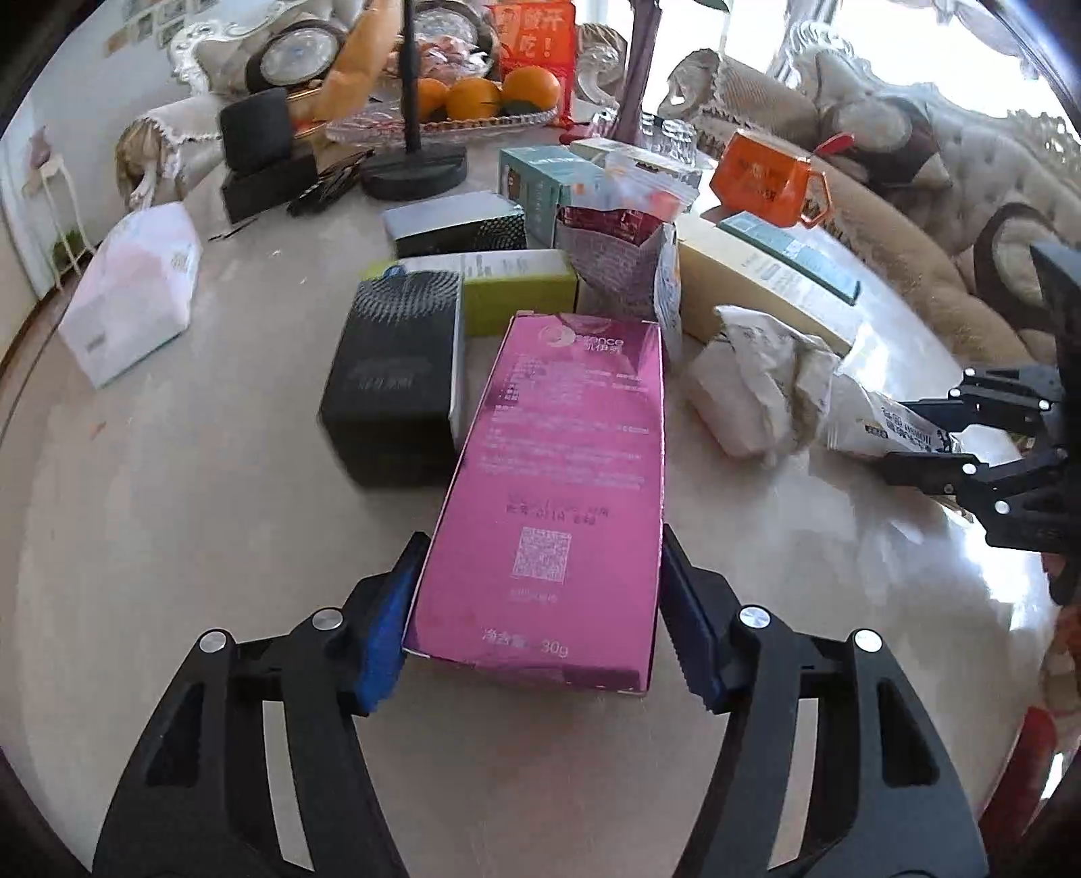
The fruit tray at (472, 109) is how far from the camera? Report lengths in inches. That's 14.4 in.
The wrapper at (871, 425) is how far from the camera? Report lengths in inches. That's 5.6 in.
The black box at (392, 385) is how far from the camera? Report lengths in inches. That's 4.4 in.
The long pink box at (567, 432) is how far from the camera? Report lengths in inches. That's 4.7 in.
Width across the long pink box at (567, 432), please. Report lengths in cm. About 5.7 cm across.
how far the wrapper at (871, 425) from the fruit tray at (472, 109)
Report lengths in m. I get 0.493 m.
